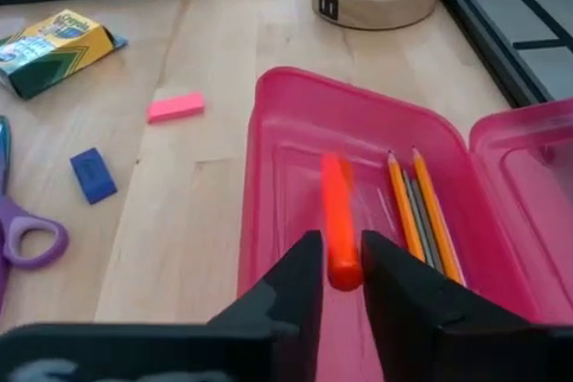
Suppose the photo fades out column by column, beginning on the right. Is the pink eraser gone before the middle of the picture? no
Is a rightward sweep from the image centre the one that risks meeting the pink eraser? no
